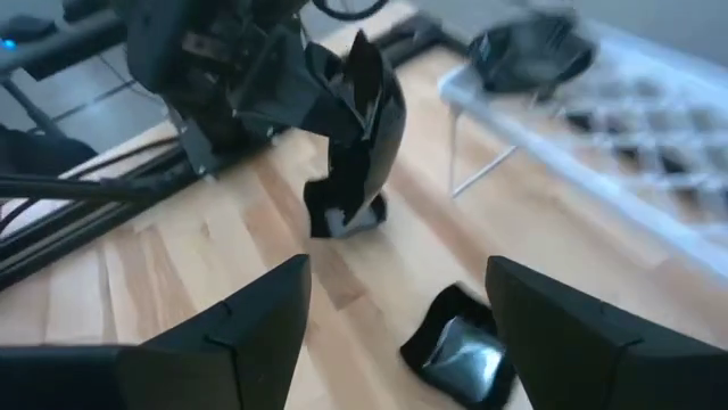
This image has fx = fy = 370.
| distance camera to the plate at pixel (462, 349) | 0.32 meters |
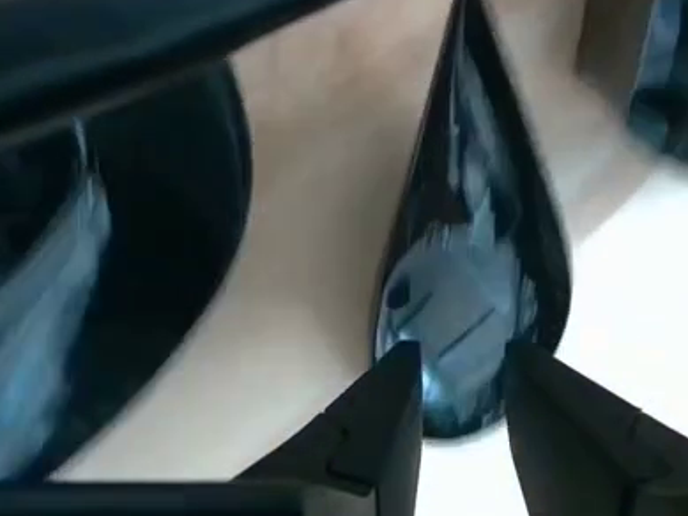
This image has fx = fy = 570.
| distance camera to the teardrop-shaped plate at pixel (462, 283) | 0.12 meters |
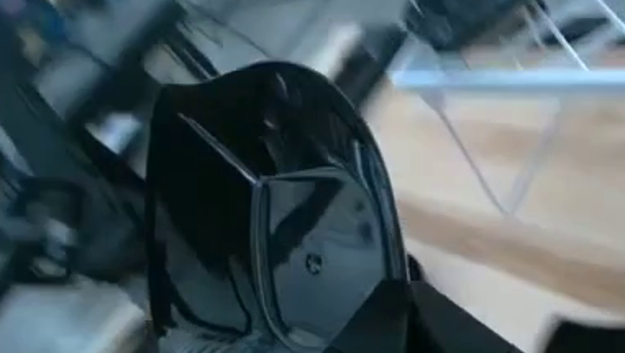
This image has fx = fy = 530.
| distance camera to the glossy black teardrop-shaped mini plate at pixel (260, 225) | 0.14 meters |
